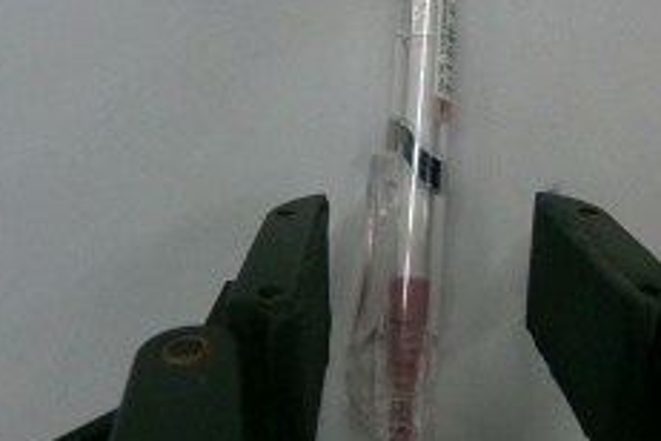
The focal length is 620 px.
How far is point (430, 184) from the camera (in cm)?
11.3
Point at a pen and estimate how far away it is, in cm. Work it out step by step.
Position in the image: (390, 356)
Edge pixels: (371, 171), (445, 176)
Size in pixels = √((445 - 371)² + (176 - 171)²) = 74 px
Actual size ≈ 1.4 cm
Depth = focal length × actual size / size in pixels = 620 × 1.4 / 74 = 11.7 cm
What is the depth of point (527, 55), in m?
0.127
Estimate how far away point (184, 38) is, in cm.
12.6
